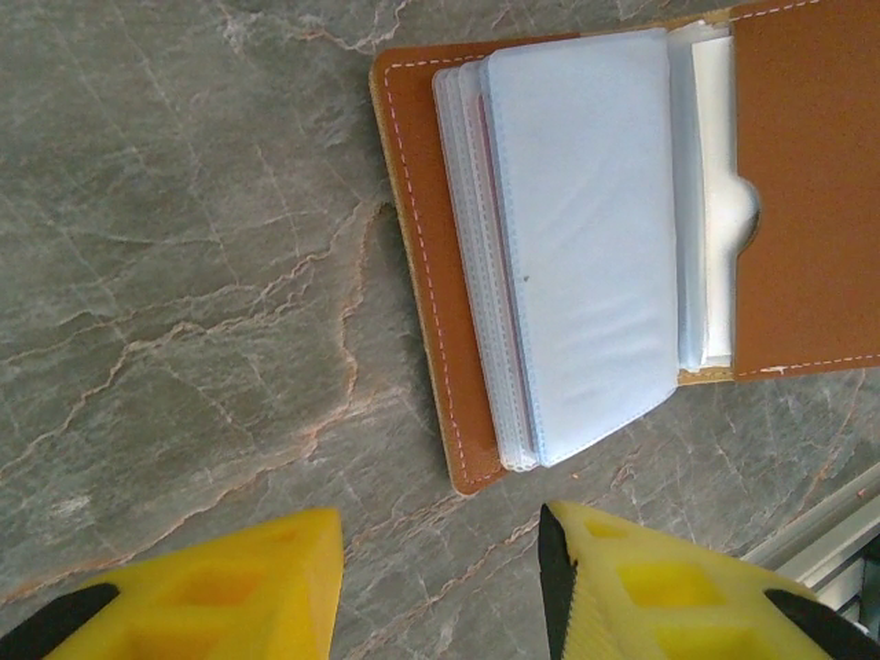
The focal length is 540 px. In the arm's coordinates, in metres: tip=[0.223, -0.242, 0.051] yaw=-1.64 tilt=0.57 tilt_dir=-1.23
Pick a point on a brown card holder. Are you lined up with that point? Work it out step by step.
Brown card holder: at (807, 55)
Where the gripper would land: (354, 445)
Offset right in the picture ≈ 0.115 m
Offset up in the picture ≈ 0.089 m
Picture right, in the arm's axes = (cos(yaw), sin(yaw)) = (cos(-1.64), sin(-1.64)) = (-0.069, -0.998)
Picture up, in the arm's axes = (-sin(yaw), cos(yaw)) = (0.998, -0.069)
Move = offset right × picture right + offset up × picture up = 0.115 × (-0.069, -0.998) + 0.089 × (0.998, -0.069) = (0.081, -0.121) m
New position = tip + move = (0.223, -0.242) + (0.081, -0.121) = (0.304, -0.363) m
Distance to move = √(0.081² + (-0.121)²) = 0.146 m
Lined up (within 0.02 m)? 0.146 ≥ 0.02, so no
